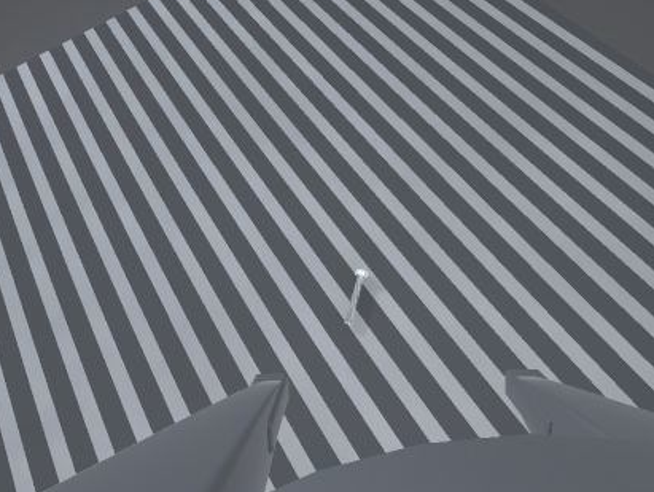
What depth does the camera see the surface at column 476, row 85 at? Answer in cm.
That's 27.4 centimeters.
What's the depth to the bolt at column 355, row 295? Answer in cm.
22.3 centimeters.
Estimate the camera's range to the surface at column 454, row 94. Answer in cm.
About 27.3 centimeters from the camera.
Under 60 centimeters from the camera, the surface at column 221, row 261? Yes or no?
Yes.
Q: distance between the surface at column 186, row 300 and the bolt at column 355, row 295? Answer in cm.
My estimate is 9.9 centimeters.
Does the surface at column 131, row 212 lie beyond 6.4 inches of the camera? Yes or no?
Yes.
